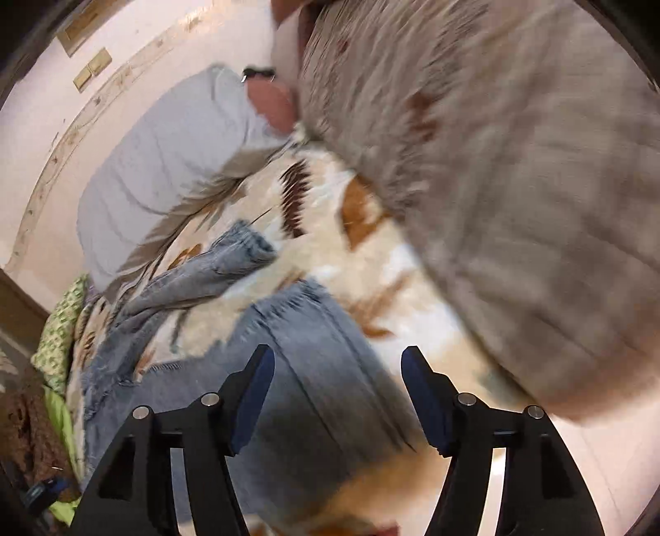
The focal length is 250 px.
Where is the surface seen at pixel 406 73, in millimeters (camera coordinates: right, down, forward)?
(69, -202, 176)

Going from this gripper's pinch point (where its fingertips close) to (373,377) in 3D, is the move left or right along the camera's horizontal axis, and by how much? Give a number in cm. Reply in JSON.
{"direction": "right", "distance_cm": 2.8}

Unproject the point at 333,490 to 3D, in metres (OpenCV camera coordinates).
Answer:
(-0.001, 0.159, 0.147)

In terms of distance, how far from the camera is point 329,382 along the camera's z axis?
180 millimetres

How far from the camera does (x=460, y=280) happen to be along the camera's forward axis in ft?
0.535

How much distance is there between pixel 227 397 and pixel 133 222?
1.925 feet

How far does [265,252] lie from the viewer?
0.288 meters

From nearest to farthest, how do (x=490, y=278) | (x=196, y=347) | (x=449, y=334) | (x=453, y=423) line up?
(x=453, y=423) < (x=490, y=278) < (x=449, y=334) < (x=196, y=347)

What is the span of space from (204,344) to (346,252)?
0.209 m

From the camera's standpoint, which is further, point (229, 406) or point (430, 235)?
point (430, 235)

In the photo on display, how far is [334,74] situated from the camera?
30.6cm

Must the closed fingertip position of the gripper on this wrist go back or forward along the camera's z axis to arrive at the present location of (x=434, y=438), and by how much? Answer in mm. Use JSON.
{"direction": "back", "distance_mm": 59}

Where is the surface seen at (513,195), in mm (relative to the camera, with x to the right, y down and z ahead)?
(99, -48, 109)

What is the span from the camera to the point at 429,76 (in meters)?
0.150

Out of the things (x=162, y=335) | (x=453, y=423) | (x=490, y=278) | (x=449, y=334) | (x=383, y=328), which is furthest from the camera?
(x=162, y=335)

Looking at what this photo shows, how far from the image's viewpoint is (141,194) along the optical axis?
0.431 meters

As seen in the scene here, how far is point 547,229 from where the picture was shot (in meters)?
0.091

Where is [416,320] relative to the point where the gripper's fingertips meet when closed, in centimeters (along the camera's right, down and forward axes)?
(6.3, -0.7, 5.9)

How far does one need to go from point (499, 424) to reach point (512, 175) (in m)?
0.125

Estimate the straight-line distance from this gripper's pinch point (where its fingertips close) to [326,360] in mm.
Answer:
62

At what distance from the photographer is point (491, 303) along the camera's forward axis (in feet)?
0.447

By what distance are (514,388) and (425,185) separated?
0.171 m

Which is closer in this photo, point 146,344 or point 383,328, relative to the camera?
point 383,328

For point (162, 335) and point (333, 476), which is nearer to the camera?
point (333, 476)

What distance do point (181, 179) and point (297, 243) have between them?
35.3 cm

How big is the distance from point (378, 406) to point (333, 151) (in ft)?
1.222

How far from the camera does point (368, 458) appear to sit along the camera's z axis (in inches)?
5.98
